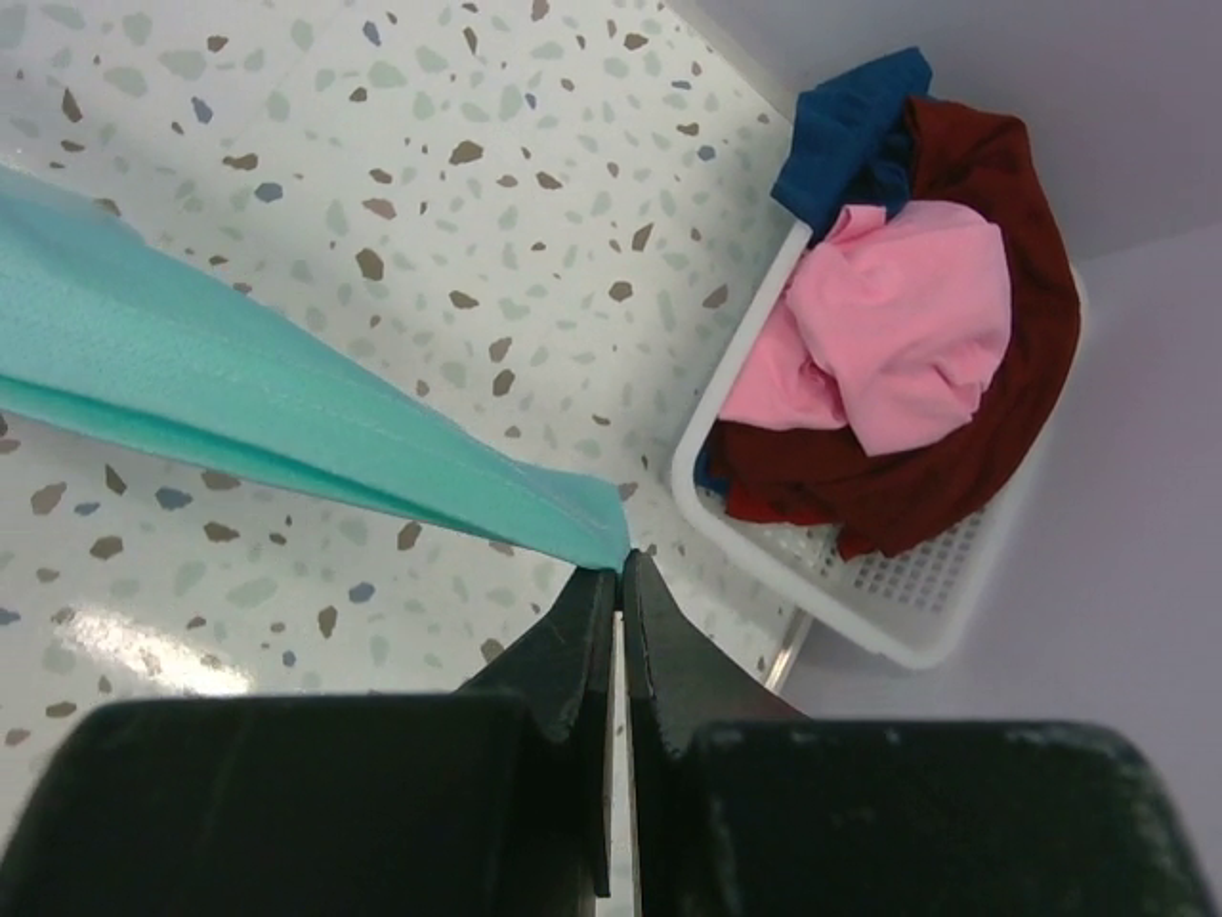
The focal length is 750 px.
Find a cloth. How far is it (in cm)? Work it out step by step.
Position in the image: (884, 339)
Endpoints: (839, 427), (951, 203)
Size in the image = √((951 - 839)² + (427 - 203)²) = 250 px
Real size ≈ 16.6 cm
Depth = focal length · real size / size in the image = 750 · 16.6 / 250 = 49.8 cm
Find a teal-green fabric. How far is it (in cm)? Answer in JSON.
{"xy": [294, 411], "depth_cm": 11.8}
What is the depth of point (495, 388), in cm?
51.1
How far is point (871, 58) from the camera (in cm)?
55.6
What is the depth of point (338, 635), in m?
0.469
